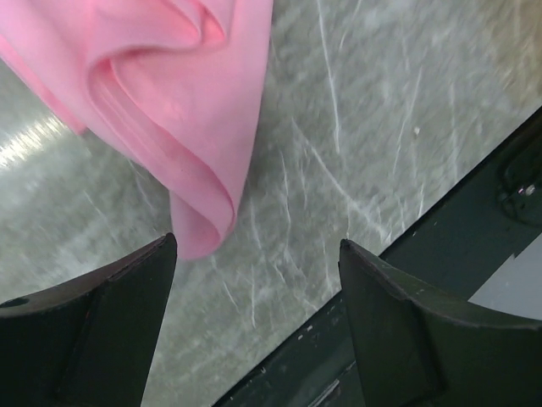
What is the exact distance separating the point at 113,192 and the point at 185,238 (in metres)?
0.05

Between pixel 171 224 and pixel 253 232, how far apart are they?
0.06 m

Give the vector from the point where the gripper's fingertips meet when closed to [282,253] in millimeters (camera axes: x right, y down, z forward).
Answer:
(16, 20, 114)

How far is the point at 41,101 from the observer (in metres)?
0.19

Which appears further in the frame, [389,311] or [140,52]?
[140,52]

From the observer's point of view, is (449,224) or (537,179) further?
(537,179)

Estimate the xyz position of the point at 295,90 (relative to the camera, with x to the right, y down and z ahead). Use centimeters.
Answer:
(1.9, -8.4, 24.3)

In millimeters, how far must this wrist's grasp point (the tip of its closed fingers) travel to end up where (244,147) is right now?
91

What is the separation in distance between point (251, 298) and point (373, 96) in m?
0.19

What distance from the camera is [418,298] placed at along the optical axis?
82 millimetres

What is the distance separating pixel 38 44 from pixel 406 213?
0.30 metres

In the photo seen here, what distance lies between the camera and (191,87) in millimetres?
210

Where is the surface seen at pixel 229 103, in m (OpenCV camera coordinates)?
(-0.027, -0.067, 0.218)

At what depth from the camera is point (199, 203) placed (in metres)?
0.20

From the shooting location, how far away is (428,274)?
1.069 feet

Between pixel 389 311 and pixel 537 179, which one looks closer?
pixel 389 311

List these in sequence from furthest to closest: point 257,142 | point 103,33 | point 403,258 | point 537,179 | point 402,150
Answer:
point 537,179 > point 403,258 > point 402,150 > point 257,142 > point 103,33

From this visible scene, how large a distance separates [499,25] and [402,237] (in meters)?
0.22

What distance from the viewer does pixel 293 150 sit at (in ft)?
0.82

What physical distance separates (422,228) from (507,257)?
0.14 meters

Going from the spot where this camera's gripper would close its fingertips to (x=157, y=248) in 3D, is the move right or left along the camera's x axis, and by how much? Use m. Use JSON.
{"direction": "left", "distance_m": 0.038}

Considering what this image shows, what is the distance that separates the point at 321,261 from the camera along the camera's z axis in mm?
279

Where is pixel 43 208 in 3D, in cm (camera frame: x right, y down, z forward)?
(-13.5, 0.1, 19.6)

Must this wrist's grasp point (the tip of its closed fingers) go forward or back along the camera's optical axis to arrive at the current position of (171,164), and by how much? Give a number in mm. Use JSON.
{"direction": "forward", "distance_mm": 51}

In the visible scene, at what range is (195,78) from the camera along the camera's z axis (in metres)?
0.21

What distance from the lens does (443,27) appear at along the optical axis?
284 mm

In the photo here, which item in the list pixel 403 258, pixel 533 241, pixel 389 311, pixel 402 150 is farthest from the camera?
pixel 533 241
